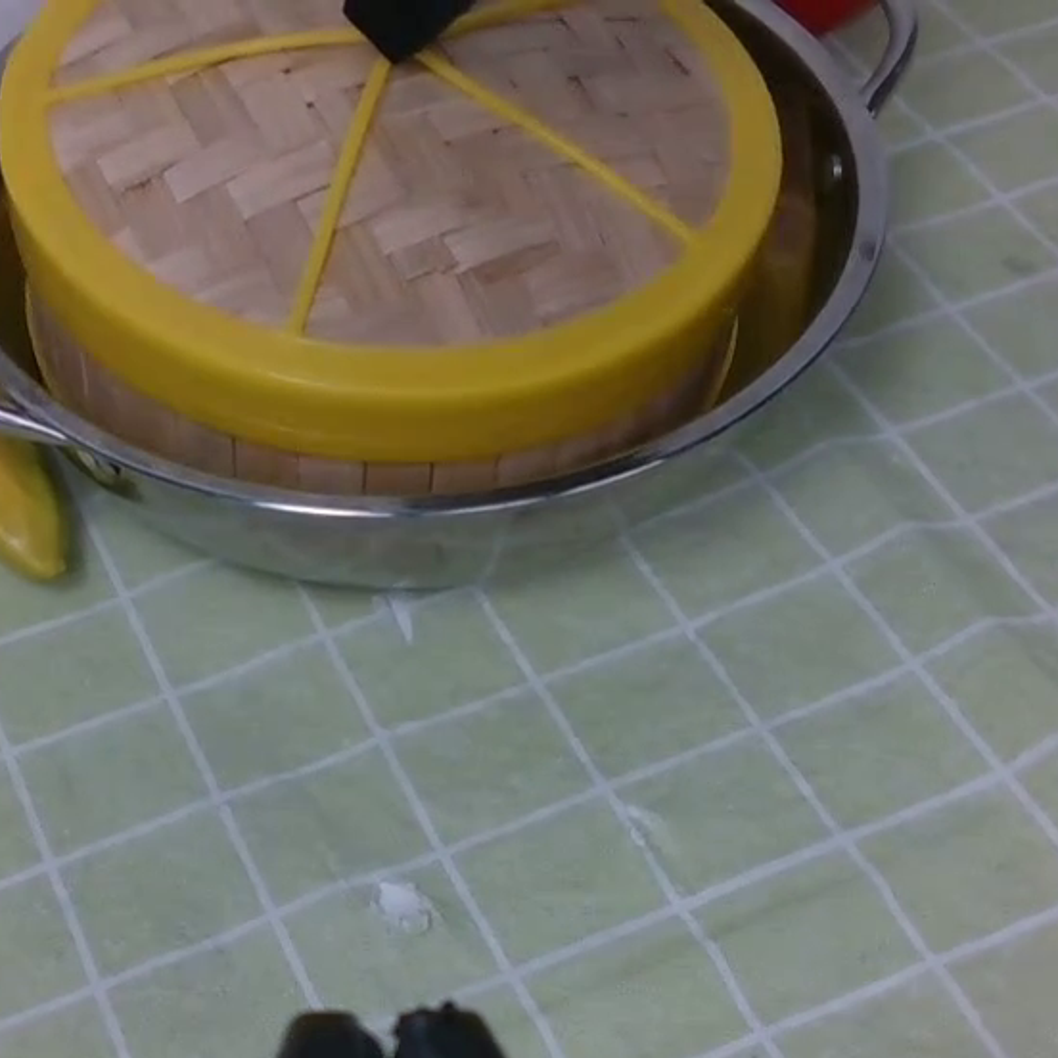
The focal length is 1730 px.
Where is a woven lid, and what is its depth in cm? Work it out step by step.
Position in the image: (393, 261)
Opposite edges: (18, 230), (761, 230)
Size in the image = 761 − 18 = 743 px
Physical size ≈ 19.7 cm
Depth = focal length × physical size ÷ size in the image = 1730 × 19.7 ÷ 743 = 45.9 cm
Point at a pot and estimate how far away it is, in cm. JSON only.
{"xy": [326, 539], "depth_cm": 45.2}
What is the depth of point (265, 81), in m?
0.474
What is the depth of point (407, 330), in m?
0.436
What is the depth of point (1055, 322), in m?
0.562
